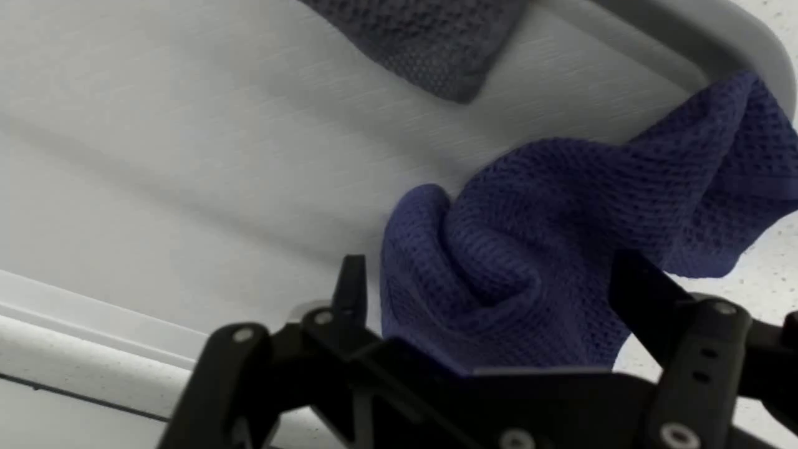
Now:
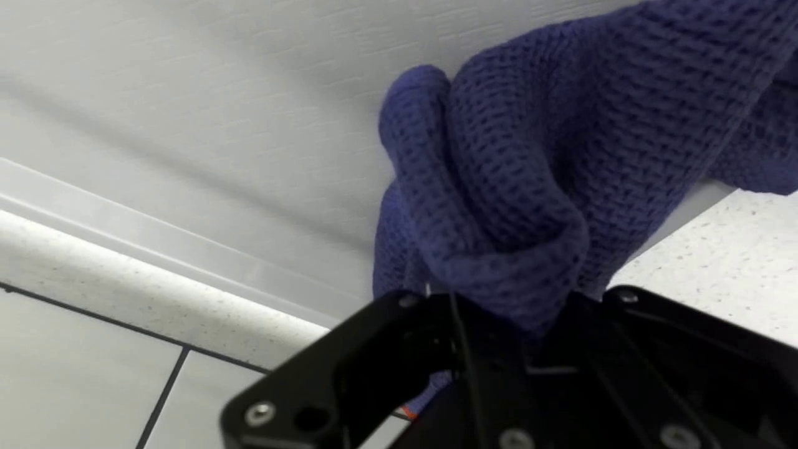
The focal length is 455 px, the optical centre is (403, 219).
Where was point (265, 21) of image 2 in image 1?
[249, 173]
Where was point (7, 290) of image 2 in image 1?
[35, 388]
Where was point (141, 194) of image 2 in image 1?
[152, 304]
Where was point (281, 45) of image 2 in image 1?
[262, 189]
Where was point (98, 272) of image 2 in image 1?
[115, 368]
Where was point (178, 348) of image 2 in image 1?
hidden
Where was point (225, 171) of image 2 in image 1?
[223, 282]
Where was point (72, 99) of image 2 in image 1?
[95, 235]
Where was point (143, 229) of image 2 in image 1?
[155, 332]
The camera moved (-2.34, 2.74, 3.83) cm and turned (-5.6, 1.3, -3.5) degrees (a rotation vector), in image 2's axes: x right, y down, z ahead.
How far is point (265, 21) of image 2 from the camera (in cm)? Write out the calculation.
Match in image 1: (249, 173)
Lens distortion: small
With the camera's turn undone = (249, 173) rotated by (5.6, -1.3, 3.5) degrees = (239, 117)
Disparity in y = 117 - 21 = 96 px
Pixels from centre = 117 - 219 = -102 px
Depth = (focal length × move down - pixels from centre × move ahead) / disparity = (455 × 2.74 - (-102) × 3.83) / 96 = (1246.7 - (-390.66)) / 96 = 1637.36 / 96 = 17.1 cm
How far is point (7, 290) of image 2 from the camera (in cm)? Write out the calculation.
Match in image 1: (35, 388)
Lens distortion: small
With the camera's turn undone = (35, 388) rotated by (5.6, -1.3, 3.5) degrees = (20, 319)
Disparity in y = 319 - 290 = 29 px
Pixels from centre = 319 - 219 = 100 px
Depth = (focal length × move down - pixels from centre × move ahead) / disparity = (455 × 2.74 - 100 × 3.83) / 29 = (1246.7 - 383) / 29 = 863.7 / 29 = 29.8 cm
